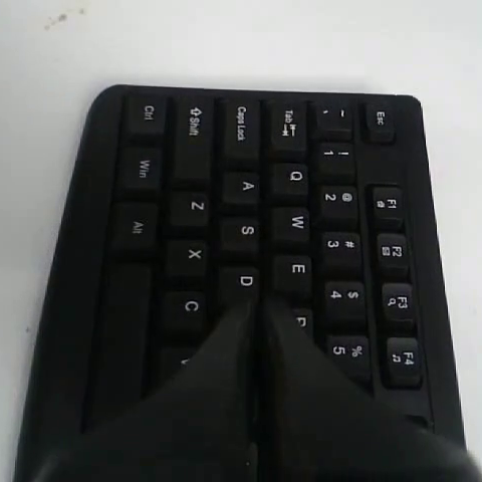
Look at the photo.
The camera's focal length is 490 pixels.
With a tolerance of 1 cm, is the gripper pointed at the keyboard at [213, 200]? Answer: No.
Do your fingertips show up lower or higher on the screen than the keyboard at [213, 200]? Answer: Lower.
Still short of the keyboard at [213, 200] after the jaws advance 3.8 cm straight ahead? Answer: Yes.
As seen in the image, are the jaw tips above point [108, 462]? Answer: Yes.
